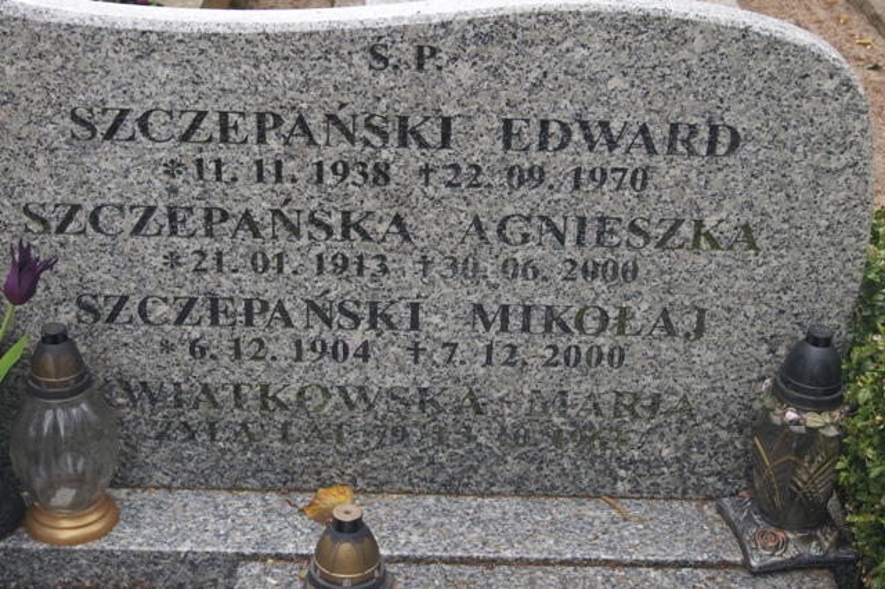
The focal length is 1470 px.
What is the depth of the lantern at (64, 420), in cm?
181.9
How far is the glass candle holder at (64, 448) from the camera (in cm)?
181.9
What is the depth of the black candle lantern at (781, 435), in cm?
181.0
